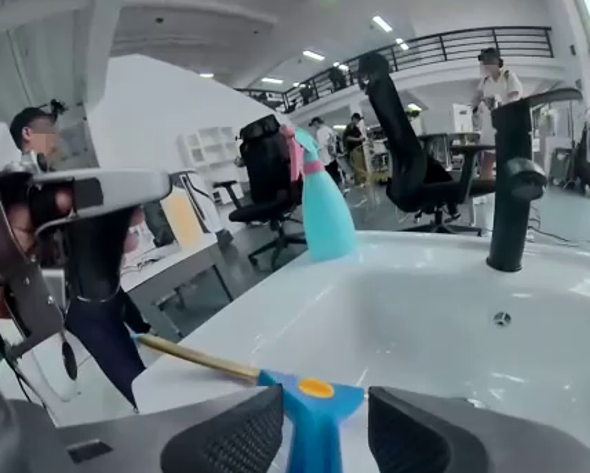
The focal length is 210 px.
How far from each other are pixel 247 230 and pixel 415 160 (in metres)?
2.901

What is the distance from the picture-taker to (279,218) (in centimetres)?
174.5

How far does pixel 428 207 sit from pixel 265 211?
1.025 meters

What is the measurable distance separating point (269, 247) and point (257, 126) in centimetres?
110.2

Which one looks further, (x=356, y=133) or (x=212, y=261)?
(x=356, y=133)

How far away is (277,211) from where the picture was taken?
1500 millimetres

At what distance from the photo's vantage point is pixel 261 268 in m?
1.737

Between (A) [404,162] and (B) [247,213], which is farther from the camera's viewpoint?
(B) [247,213]

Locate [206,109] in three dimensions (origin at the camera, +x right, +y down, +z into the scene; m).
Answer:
(-1.691, -2.429, 3.755)

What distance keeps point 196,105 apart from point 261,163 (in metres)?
2.885

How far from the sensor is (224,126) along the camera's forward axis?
404.2cm

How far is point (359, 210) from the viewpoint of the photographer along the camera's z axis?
2.953 m

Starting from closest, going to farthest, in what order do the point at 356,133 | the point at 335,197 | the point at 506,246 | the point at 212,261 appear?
the point at 506,246 → the point at 335,197 → the point at 212,261 → the point at 356,133

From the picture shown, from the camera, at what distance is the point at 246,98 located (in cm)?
448.5

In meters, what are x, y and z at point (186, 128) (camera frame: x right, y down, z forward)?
(-1.892, -1.923, 3.485)

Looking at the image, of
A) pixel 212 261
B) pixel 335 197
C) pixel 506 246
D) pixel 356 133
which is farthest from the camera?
pixel 356 133

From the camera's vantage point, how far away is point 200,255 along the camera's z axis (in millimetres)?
867

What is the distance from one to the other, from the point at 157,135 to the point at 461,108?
158.65 inches

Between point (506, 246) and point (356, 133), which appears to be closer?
point (506, 246)

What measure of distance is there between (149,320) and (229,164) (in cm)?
386.6

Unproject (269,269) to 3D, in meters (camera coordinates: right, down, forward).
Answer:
(-0.204, 0.257, 1.645)

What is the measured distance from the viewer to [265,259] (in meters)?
1.894

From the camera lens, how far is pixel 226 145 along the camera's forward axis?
13.373ft
